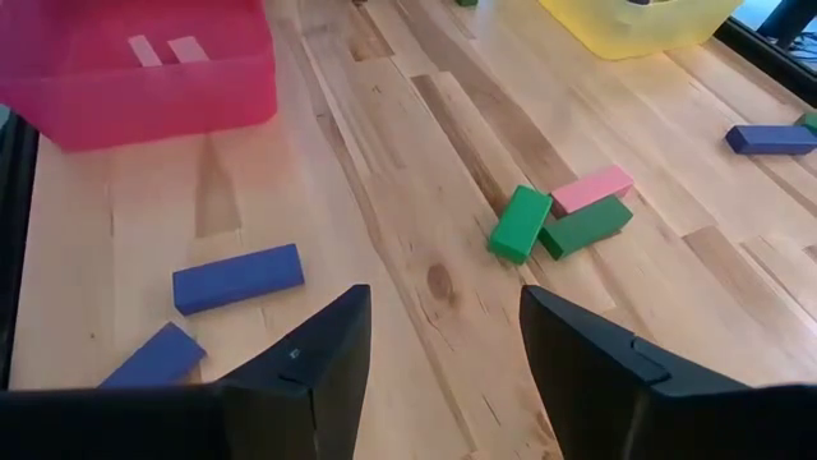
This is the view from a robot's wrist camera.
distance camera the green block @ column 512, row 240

29.1 cm

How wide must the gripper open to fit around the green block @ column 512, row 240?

2.8 cm

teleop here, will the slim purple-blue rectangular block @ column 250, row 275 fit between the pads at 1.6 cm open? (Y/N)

N

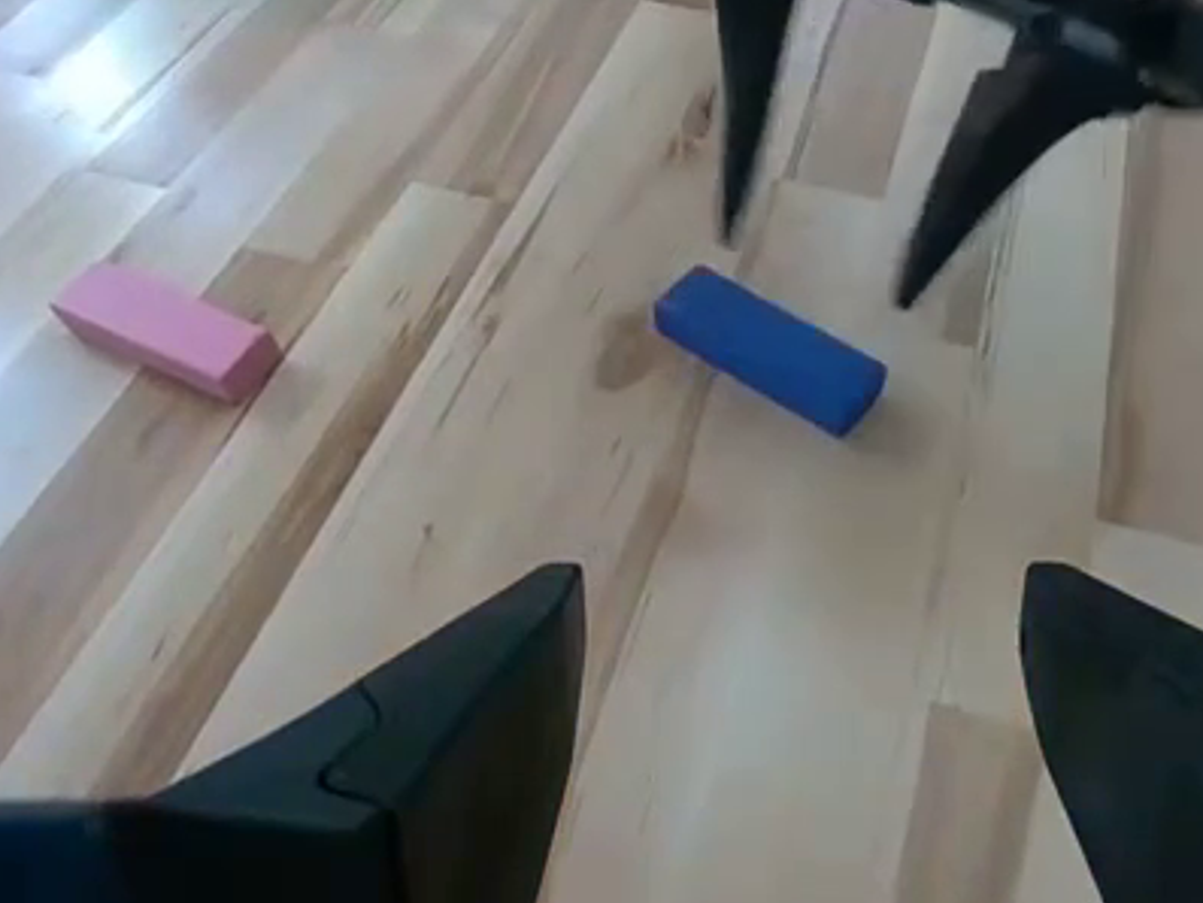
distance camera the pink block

32.0 cm

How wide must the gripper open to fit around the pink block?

2.8 cm

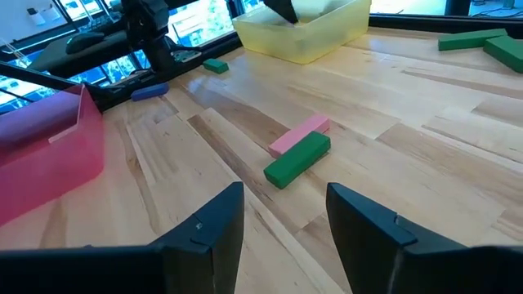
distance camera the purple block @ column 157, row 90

53.3 cm

